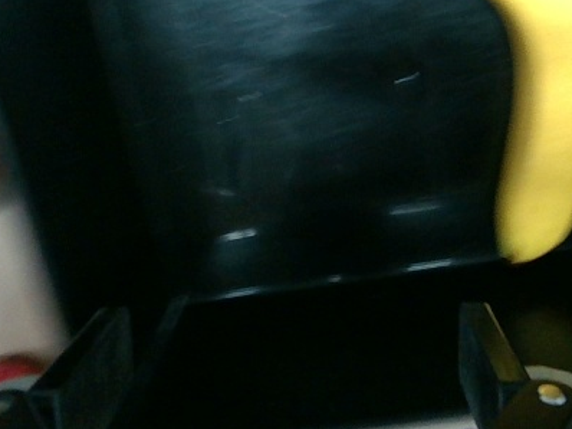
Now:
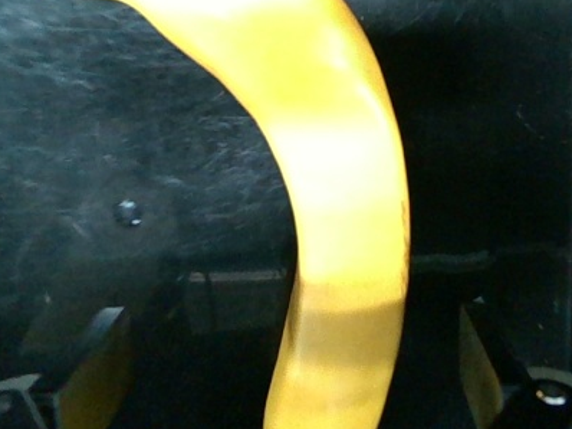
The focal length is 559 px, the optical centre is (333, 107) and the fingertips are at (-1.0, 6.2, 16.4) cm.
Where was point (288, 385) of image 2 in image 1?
[527, 171]
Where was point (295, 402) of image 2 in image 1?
[531, 183]
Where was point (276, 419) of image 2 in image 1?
[515, 202]
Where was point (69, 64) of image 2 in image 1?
out of view
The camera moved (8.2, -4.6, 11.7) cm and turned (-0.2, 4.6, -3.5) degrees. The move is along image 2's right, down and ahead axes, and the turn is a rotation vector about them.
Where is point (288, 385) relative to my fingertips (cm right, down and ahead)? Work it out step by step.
In image 1: (527, 171)
Lens distortion: small
Without the rotation = (527, 171) rotated by (0.2, -4.6, 3.5) degrees = (474, 178)
Disparity in y = 178 - 385 = -207 px
Pixels from centre = 178 - 107 = 71 px
Depth = (focal length · move down - pixels from centre · move ahead) / disparity = (559 · (-4.6) - 71 · 11.7) / (-207) = (-2571.4 - 830.7) / (-207) = -3402.1 / (-207) = 16.4 cm
Right of the camera = (x - centre x) · depth / focal length = (288 - 333) · 16.4 / 559 = -1.3 cm
Down from the camera = (y - centre y) · depth / focal length = (385 - 107) · 16.4 / 559 = 8.2 cm
Offset = (right, down, depth) - fingertips = (-1.3, 8.2, 16.4) - (-1.0, 6.2, 16.4) = (-0.3, 2.0, 0.0) cm
Between the fingers? no
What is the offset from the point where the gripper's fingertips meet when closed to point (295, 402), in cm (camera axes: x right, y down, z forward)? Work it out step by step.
In image 1: (531, 183)
Lens distortion: small
Without the rotation = (531, 183) rotated by (0.2, -4.6, 3.5) degrees = (477, 189)
Disparity in y = 189 - 402 = -213 px
Pixels from centre = 189 - 107 = 82 px
Depth = (focal length · move down - pixels from centre · move ahead) / disparity = (559 · (-4.6) - 82 · 11.7) / (-213) = (-2571.4 - 959.4) / (-213) = -3530.8 / (-213) = 16.6 cm
Right of the camera = (x - centre x) · depth / focal length = (295 - 333) · 16.6 / 559 = -1.1 cm
Down from the camera = (y - centre y) · depth / focal length = (402 - 107) · 16.6 / 559 = 8.8 cm
Offset = (right, down, depth) - fingertips = (-1.1, 8.8, 16.6) - (-1.0, 6.2, 16.4) = (-0.1, 2.6, 0.2) cm
Between the fingers? no
